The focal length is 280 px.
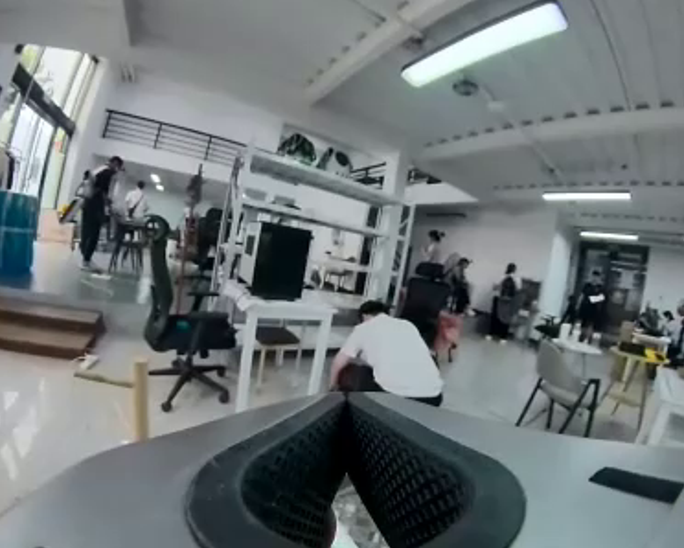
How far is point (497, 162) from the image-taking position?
3.45m

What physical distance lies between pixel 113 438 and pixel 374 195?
3.00 metres

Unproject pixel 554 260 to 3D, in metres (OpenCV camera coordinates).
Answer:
(3.916, -0.212, 4.421)

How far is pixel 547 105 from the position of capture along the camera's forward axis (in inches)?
77.34

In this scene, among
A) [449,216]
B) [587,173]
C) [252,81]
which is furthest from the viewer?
[449,216]

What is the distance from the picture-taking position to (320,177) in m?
2.53

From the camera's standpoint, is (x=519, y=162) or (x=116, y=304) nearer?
(x=116, y=304)

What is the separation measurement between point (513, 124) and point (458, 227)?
302.9cm

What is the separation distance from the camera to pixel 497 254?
15.867ft

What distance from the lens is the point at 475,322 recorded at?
4921 mm

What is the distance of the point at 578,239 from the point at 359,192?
5.22m

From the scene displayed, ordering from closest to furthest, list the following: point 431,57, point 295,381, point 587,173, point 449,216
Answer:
1. point 431,57
2. point 295,381
3. point 587,173
4. point 449,216

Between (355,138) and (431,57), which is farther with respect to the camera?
(355,138)

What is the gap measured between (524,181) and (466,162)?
1.10 m

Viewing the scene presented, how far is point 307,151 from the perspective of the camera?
8.325ft

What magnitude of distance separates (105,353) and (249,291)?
129.3 centimetres

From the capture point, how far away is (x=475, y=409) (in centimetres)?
215.4

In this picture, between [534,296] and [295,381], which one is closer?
[295,381]

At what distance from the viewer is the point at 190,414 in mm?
1405

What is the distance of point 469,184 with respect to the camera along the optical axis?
13.928 feet

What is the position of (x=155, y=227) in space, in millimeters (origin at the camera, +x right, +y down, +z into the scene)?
(-1102, -268, 1438)

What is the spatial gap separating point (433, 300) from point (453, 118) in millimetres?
1991

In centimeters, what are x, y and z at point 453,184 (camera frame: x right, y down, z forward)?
(176.7, -139.9, 409.8)
